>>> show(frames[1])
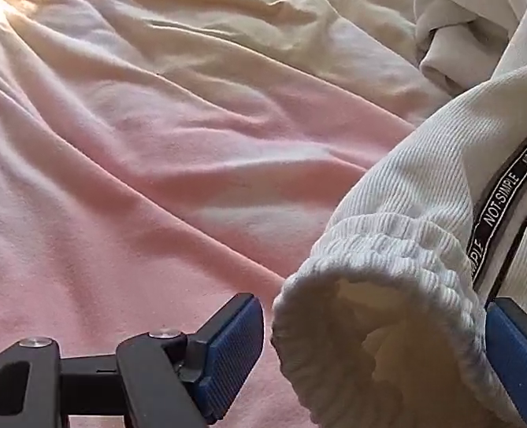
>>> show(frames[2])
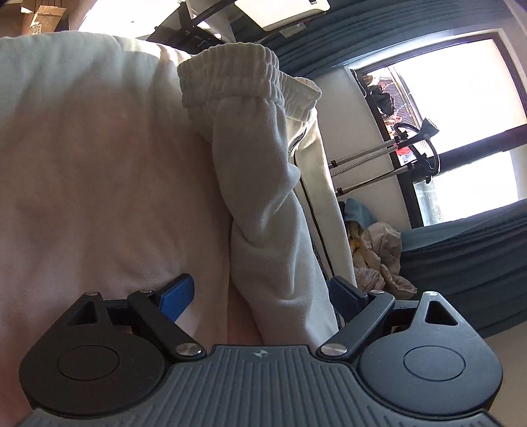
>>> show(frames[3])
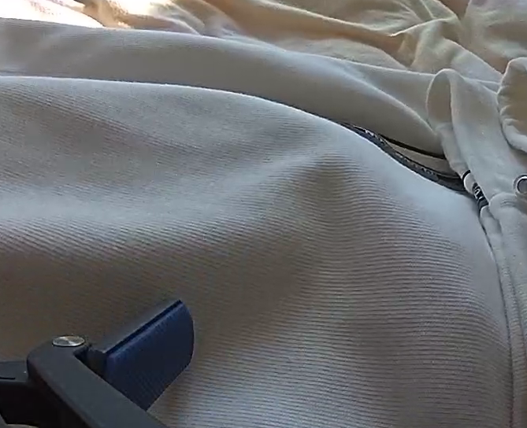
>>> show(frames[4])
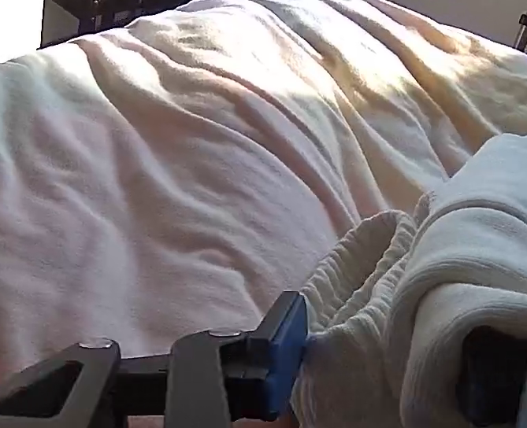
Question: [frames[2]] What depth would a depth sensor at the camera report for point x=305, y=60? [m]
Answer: 1.317

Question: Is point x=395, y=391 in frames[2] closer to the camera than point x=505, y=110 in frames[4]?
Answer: Yes

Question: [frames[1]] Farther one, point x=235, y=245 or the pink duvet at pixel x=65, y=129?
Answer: pink duvet at pixel x=65, y=129

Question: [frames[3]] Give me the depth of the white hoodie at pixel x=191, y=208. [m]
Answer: 0.179

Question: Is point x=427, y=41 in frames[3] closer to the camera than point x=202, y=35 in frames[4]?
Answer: Yes

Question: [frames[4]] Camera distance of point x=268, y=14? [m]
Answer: 0.470

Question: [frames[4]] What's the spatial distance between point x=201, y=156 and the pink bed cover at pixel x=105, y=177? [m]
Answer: 0.049

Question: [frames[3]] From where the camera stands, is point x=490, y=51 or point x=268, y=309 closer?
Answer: point x=268, y=309

